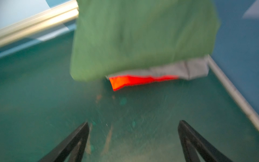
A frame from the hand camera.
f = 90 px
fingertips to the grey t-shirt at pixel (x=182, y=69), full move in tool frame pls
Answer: Right 105 millimetres, up 17 millimetres, forward 103 millimetres
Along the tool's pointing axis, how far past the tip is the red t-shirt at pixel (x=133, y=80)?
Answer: ~122 millimetres
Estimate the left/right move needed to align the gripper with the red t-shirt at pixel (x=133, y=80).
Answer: Right 10 millimetres
